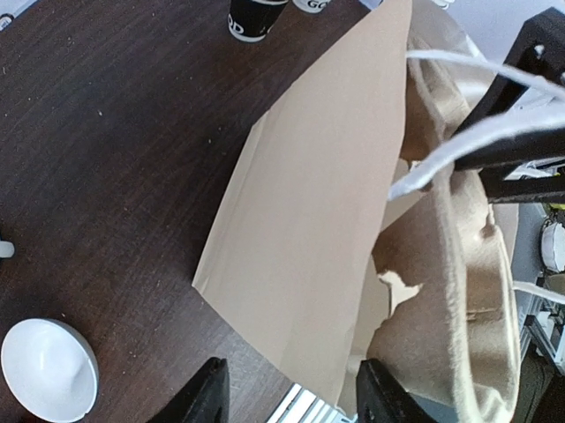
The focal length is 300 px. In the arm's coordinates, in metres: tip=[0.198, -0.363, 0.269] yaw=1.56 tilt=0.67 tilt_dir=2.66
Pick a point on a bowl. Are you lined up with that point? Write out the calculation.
Bowl: at (49, 367)
Where the gripper would land if lowered vertically: (219, 298)
Error right in the picture ≈ -0.212 m
Error up in the picture ≈ -0.094 m
Picture right, in the arm's axes = (cos(yaw), sin(yaw)) = (cos(1.56), sin(1.56)) = (0.011, 1.000)
Picture up, in the arm's axes = (-sin(yaw), cos(yaw)) = (-1.000, 0.011)
Move = error right · picture right + error up · picture up = -0.212 · (0.011, 1.000) + (-0.094) · (-1.000, 0.011) = (0.092, -0.213) m
Target = tip + move = (0.198, -0.363) + (0.092, -0.213) = (0.290, -0.576) m
Distance to move = √(0.092² + (-0.213)²) = 0.232 m
Lined up (within 0.02 m)? 0.232 ≥ 0.02, so no
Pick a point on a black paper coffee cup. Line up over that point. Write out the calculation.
Black paper coffee cup: at (252, 18)
Where the gripper would land if lowered vertically: (219, 298)
Error right in the picture ≈ 0.010 m
Error up in the picture ≈ 0.358 m
Picture right, in the arm's axes = (cos(yaw), sin(yaw)) = (cos(1.56), sin(1.56)) = (0.011, 1.000)
Picture up, in the arm's axes = (-sin(yaw), cos(yaw)) = (-1.000, 0.011)
Move = error right · picture right + error up · picture up = 0.010 · (0.011, 1.000) + 0.358 · (-1.000, 0.011) = (-0.358, 0.014) m
Target = tip + move = (0.198, -0.363) + (-0.358, 0.014) = (-0.160, -0.349) m
Distance to move = √((-0.358)² + 0.014²) = 0.358 m
Lined up before the move (within 0.02 m)? 0.358 ≥ 0.02, so no
